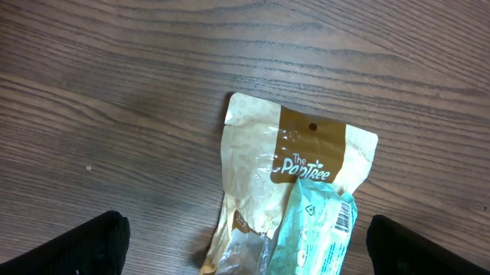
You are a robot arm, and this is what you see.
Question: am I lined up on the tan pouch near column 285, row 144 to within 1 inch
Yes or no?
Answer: no

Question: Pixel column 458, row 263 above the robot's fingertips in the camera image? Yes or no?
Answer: No.

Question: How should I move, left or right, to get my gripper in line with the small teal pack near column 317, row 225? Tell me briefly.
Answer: Right, as far as I can tell.

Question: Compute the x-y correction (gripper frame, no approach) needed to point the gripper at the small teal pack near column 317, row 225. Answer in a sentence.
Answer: To line the gripper up with the small teal pack near column 317, row 225 in its own frame, it should move 2 inches to the right and 3 inches down.

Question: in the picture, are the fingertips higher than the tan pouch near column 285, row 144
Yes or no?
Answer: No.

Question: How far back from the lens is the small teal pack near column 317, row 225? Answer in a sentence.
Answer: The small teal pack near column 317, row 225 sits about 8 inches away.

